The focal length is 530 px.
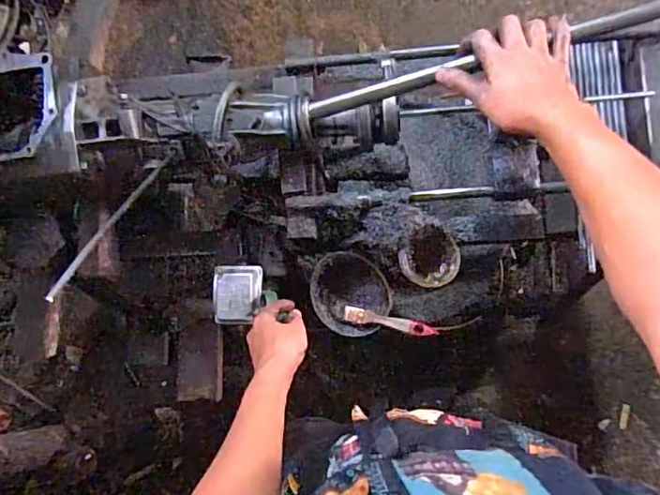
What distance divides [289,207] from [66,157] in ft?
0.975

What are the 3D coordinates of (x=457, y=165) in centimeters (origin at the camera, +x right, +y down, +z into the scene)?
(28.6, -18.5, 119.2)

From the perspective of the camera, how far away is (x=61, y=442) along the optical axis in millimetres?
1397

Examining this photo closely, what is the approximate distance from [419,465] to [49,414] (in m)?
1.337

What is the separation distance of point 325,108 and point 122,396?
1.166 meters

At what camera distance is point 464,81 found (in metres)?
0.516

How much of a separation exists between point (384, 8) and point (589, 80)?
90.4cm

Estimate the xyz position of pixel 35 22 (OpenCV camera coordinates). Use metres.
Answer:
(-0.912, -0.694, 1.638)

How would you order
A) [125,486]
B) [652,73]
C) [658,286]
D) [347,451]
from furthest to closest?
[125,486] > [652,73] > [347,451] > [658,286]

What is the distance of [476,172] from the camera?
1.166m

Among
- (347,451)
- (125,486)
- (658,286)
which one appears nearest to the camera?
(658,286)

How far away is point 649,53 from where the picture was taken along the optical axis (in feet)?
2.323

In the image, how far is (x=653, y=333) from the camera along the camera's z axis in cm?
32.5

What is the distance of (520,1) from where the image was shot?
1.505m

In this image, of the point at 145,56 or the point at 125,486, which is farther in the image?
the point at 145,56

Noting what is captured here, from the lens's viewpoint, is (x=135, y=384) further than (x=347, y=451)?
Yes

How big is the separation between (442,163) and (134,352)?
904 millimetres

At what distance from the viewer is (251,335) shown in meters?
0.642

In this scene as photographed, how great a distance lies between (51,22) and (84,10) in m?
0.929

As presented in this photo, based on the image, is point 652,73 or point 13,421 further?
point 13,421

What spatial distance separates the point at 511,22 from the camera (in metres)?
0.522

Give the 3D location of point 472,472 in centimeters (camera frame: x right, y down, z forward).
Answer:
(10.7, 16.9, 39.8)

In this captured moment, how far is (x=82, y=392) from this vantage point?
1.427m
